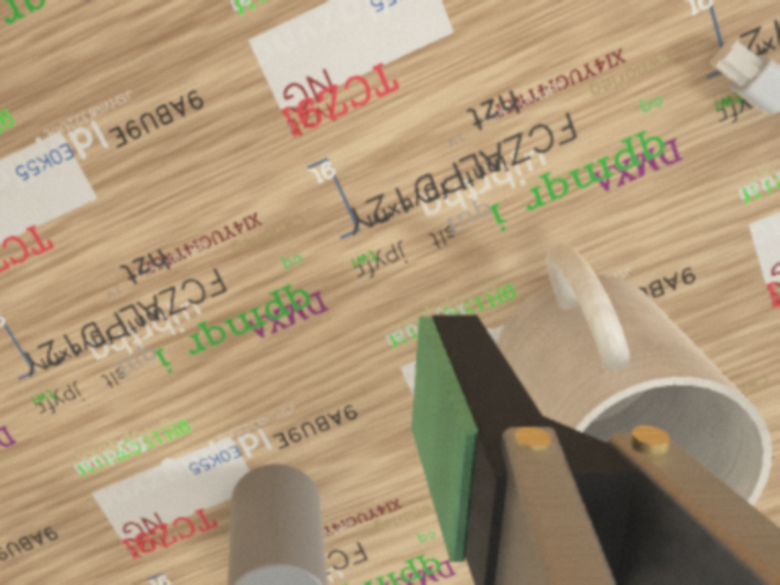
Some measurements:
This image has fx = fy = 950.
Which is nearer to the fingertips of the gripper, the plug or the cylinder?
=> From the fingertips, the nearer of the plug and the cylinder is the cylinder.
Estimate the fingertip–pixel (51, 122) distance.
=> Pixel (51, 122) sits 25.7 centimeters from the gripper's fingertips.
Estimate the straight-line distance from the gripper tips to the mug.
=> The distance from the fingertips to the mug is 22.9 centimeters.
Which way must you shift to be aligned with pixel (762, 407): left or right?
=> Relative to the end effector, pixel (762, 407) falls on the right.
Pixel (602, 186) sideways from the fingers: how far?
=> Laterally, pixel (602, 186) lies away from the gripper tips by 16.0 centimeters right.
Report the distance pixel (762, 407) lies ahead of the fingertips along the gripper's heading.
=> In the gripper's forward direction, the gap from the tips to pixel (762, 407) measures 23.9 centimeters.
